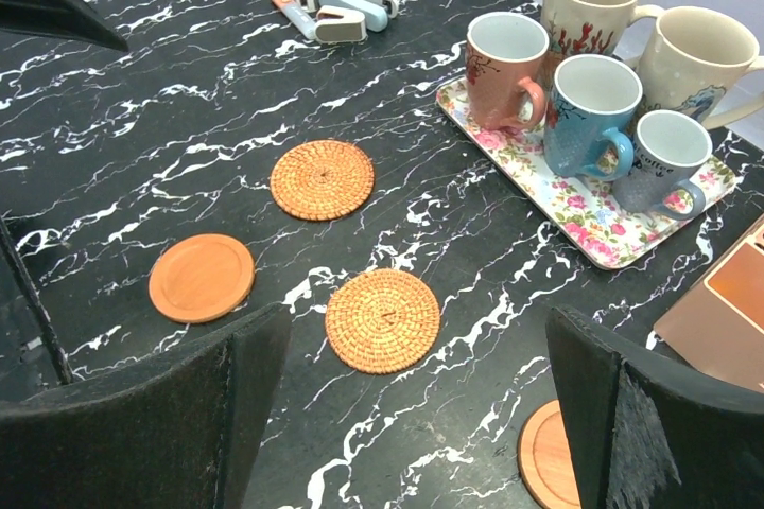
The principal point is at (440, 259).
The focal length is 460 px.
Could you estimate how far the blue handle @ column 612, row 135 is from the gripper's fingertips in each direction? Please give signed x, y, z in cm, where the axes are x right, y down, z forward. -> (16.3, -12.9, 26.3)
